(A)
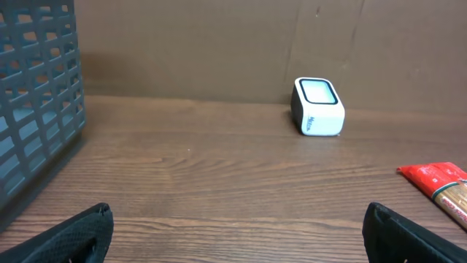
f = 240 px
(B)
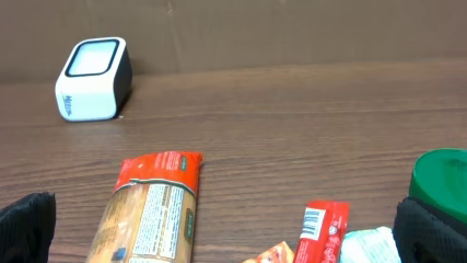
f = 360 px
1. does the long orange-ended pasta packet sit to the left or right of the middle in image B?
left
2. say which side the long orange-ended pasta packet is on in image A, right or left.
right
